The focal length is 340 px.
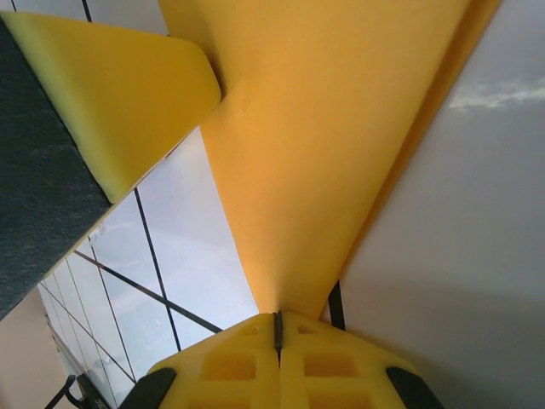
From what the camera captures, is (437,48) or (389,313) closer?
(437,48)

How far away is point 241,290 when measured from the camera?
0.109 metres

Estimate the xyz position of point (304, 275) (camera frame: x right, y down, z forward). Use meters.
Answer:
(0.008, 0.017, 0.084)

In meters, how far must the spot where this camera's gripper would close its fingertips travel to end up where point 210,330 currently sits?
0.051

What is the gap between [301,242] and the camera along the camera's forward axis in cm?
8.1

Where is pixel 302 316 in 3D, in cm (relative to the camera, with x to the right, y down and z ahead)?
(0.8, 2.8, 8.7)

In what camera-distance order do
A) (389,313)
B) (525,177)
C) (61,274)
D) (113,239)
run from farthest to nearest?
(61,274), (113,239), (389,313), (525,177)

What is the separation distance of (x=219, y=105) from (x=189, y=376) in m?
0.062

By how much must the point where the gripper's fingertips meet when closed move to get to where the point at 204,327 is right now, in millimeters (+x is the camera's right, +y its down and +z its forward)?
(-30, 14, 44)

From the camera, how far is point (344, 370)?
0.230 ft

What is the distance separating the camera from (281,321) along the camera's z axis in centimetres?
8.3

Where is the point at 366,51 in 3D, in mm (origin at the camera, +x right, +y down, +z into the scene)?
(16, -26, 56)

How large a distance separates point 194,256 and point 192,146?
42 mm

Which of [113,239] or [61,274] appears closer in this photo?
[113,239]

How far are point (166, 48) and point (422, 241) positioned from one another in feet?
0.214

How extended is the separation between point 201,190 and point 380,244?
0.061 meters

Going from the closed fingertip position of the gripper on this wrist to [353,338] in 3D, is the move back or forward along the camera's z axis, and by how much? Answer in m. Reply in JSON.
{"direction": "back", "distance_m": 0.019}

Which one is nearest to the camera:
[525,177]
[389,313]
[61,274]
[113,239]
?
[525,177]

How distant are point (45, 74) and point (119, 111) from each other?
0.040ft

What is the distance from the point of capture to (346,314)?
79 mm

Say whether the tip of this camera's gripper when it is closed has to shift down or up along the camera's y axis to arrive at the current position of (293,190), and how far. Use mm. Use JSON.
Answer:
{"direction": "up", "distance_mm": 38}

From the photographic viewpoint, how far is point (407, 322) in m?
0.068

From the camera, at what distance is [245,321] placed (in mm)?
85

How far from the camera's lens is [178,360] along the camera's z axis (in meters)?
0.066

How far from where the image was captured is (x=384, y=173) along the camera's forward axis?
62 mm
